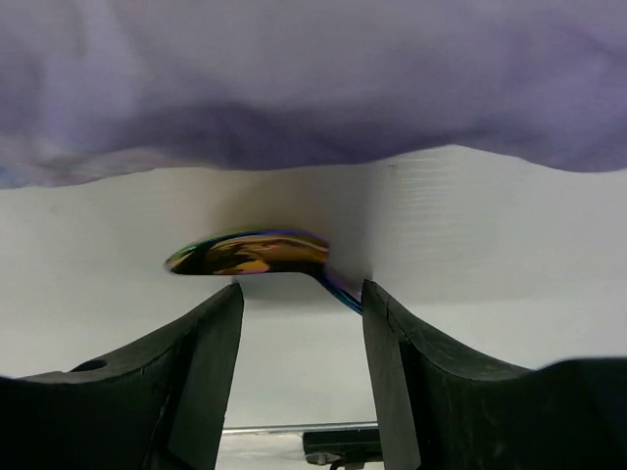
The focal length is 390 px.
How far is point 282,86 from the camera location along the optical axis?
84 mm

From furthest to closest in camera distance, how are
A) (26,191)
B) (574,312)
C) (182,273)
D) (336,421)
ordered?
(336,421)
(574,312)
(182,273)
(26,191)

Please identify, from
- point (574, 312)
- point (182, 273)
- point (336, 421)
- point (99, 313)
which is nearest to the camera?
point (182, 273)

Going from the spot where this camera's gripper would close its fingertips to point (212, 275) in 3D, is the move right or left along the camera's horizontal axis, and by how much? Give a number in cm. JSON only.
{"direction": "left", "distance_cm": 3.4}

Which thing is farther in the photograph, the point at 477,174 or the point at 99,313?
the point at 99,313

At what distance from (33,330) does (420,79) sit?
19.3 centimetres

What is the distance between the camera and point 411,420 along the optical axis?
0.225 ft

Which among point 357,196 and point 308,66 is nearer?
point 308,66

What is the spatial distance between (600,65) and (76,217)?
15.0cm

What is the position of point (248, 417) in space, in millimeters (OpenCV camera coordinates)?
(-47, 127, 272)

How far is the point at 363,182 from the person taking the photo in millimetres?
116

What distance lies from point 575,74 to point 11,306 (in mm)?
211

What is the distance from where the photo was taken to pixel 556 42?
85 mm

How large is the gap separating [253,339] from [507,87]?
147 millimetres

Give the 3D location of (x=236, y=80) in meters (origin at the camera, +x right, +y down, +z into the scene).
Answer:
(-0.017, -0.034, 0.082)

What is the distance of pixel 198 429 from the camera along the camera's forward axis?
0.089 m

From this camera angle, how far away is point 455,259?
0.150 m

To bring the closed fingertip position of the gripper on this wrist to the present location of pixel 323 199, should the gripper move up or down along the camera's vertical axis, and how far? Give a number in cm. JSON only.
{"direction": "up", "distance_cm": 3.1}

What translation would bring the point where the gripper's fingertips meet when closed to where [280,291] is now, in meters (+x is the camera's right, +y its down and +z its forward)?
(-0.009, 0.002, 0.005)

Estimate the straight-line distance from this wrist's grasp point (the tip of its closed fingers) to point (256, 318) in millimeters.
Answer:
34

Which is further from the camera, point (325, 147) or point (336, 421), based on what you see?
point (336, 421)

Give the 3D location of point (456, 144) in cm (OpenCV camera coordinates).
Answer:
(3.8, -2.6, 10.5)

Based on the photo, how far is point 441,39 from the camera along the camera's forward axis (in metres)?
0.079

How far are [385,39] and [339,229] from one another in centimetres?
6.6

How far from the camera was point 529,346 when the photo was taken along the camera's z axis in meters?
0.212

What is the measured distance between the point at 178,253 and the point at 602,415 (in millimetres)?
127

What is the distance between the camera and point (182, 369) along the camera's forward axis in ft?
0.259
